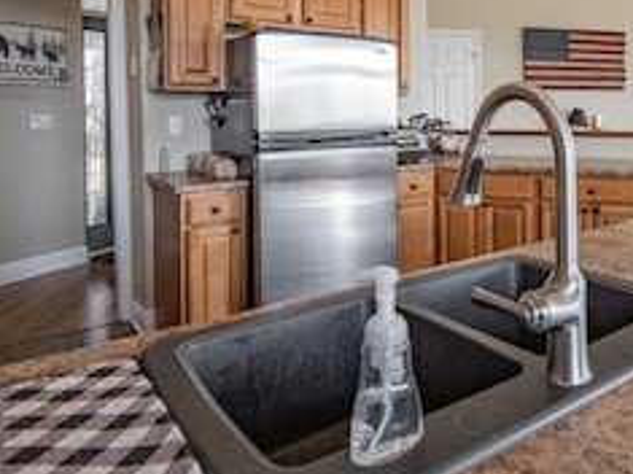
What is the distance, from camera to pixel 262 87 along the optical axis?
294 centimetres

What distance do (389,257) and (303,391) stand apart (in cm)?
232

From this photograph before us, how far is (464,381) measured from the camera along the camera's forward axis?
0.90 m

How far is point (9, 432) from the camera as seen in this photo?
762 millimetres

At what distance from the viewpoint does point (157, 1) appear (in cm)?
322

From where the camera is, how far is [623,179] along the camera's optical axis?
3022mm

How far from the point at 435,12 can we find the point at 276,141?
302 centimetres

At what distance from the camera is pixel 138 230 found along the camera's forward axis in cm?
374

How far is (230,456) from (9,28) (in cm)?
482

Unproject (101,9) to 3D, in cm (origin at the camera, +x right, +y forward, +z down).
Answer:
(-168, 534, -193)

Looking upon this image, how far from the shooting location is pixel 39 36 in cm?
485

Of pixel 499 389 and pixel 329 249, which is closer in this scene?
pixel 499 389

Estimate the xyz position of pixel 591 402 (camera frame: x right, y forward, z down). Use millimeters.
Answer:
(327, 698, 193)

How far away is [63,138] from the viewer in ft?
17.0

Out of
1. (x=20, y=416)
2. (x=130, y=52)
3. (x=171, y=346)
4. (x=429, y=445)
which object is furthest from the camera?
(x=130, y=52)

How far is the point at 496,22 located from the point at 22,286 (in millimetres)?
4176

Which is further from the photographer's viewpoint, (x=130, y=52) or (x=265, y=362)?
(x=130, y=52)

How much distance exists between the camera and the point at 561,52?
202 inches

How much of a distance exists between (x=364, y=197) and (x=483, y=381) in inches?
94.9

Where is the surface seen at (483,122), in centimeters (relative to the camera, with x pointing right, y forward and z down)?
(25, 85, -17)

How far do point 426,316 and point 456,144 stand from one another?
314cm

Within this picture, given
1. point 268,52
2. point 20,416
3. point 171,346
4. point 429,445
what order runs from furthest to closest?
point 268,52
point 171,346
point 20,416
point 429,445

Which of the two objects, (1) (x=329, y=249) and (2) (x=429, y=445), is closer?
(2) (x=429, y=445)
